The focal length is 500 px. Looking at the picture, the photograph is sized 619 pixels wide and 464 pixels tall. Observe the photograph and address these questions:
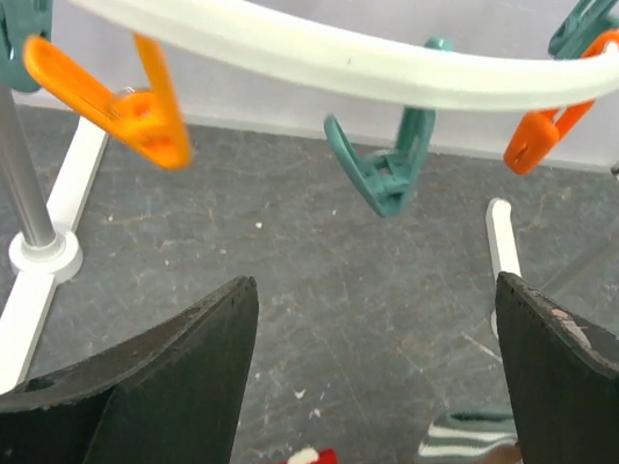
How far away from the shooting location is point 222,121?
688 millimetres

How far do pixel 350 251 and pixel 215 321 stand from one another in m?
0.51

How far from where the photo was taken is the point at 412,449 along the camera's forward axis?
0.51 metres

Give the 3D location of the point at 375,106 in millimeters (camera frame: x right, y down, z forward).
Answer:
(95, -178, 702)

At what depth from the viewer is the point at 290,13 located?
1.912 feet

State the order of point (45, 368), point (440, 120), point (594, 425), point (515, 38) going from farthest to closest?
point (440, 120) > point (515, 38) > point (45, 368) > point (594, 425)

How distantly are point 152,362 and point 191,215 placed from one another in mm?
525

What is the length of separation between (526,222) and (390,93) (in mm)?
660

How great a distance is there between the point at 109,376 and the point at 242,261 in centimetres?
50.1

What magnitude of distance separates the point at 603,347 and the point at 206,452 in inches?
3.21

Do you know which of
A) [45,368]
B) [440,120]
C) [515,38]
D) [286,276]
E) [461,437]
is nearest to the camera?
[461,437]

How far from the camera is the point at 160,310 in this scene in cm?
53.3

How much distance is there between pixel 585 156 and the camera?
32.22 inches

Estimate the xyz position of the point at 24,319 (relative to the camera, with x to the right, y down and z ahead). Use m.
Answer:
(-0.249, 0.078, 0.485)

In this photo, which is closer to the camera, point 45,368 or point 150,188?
point 45,368

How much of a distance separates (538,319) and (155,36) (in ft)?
0.36

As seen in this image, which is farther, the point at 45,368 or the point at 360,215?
the point at 360,215

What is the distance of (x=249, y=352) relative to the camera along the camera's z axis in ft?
0.46

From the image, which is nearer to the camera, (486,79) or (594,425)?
(594,425)

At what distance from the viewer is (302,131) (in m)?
0.71

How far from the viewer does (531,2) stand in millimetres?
578

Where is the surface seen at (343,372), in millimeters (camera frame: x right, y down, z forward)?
(37, 150, 535)

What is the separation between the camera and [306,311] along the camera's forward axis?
0.56 metres
